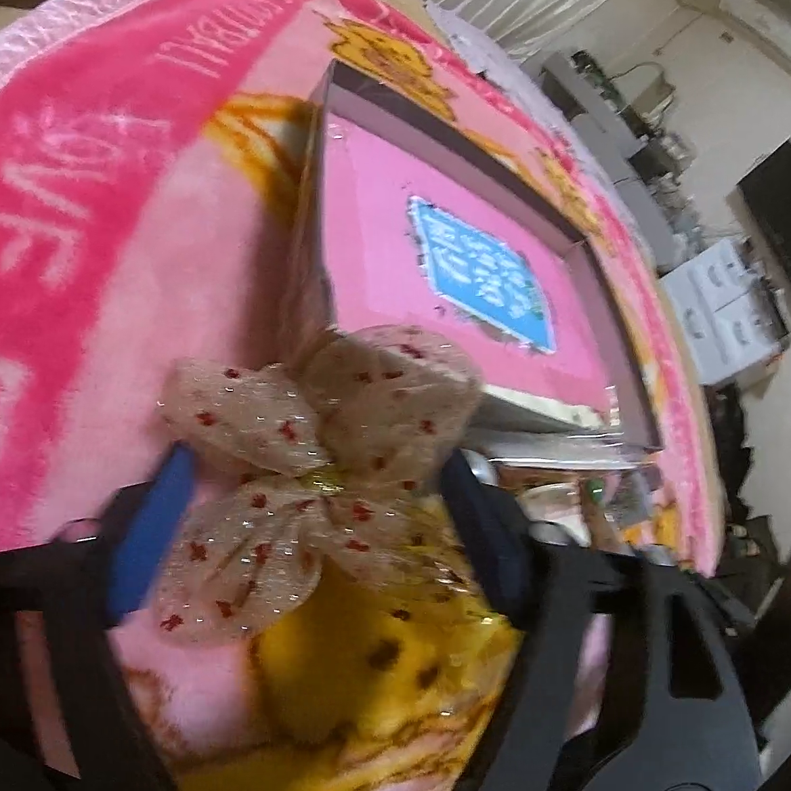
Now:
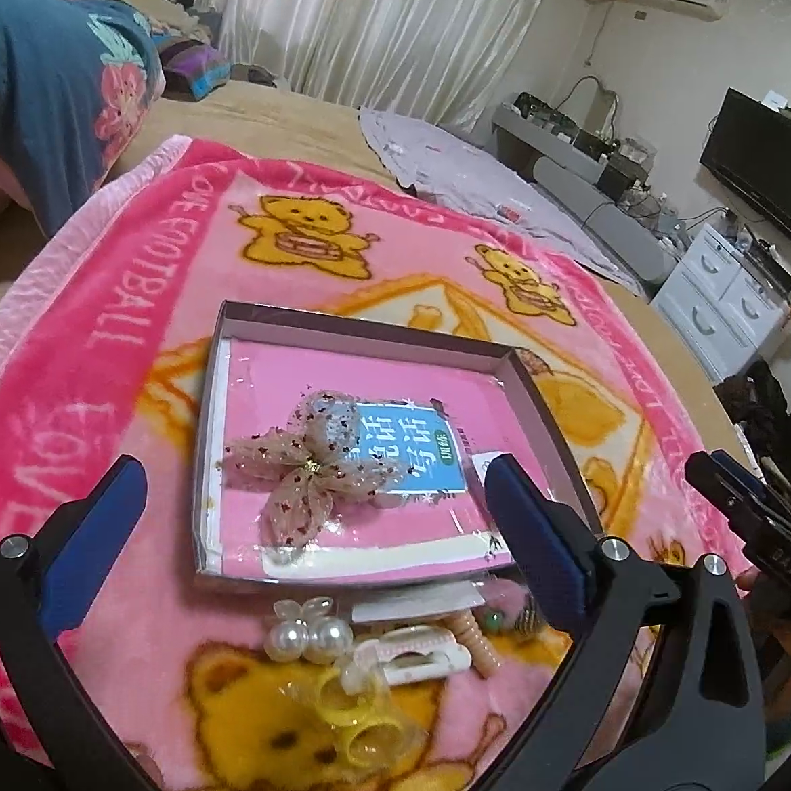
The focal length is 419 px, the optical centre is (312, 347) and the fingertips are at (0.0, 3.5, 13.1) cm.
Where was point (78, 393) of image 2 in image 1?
[122, 104]
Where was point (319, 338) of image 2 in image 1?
[418, 142]
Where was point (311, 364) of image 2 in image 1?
[405, 164]
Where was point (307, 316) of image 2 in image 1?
[417, 111]
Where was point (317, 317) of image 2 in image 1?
[427, 117]
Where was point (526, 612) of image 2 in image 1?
[621, 494]
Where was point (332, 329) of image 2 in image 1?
[437, 137]
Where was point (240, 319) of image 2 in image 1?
[344, 88]
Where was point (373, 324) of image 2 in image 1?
[477, 151]
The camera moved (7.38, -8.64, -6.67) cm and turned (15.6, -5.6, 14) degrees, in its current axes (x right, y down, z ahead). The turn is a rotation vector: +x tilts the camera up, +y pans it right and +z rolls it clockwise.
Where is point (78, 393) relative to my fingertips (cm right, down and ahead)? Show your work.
Same point in image 1: (122, 104)
Lens distortion: too large to triangulate
Depth by eye: about 27.9 cm
Right of the camera: about -17.7 cm
Down from the camera: about 3.5 cm
Offset = (right, down, depth) - fingertips = (-17.7, 3.5, 27.9) - (0.0, 3.5, 13.1) = (-17.7, 0.0, 14.8) cm
Would closing now pinch that exact spot? no
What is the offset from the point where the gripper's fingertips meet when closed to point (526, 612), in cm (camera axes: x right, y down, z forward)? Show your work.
Same point in image 1: (621, 494)
Lens distortion: too large to triangulate
Depth by eye: about 20.6 cm
Right of the camera: about 14.0 cm
Down from the camera: about 17.4 cm
Offset = (right, down, depth) - fingertips = (14.0, 17.4, 20.6) - (0.0, 3.5, 13.1) = (14.0, 13.9, 7.5) cm
Would closing now pinch that exact spot? no
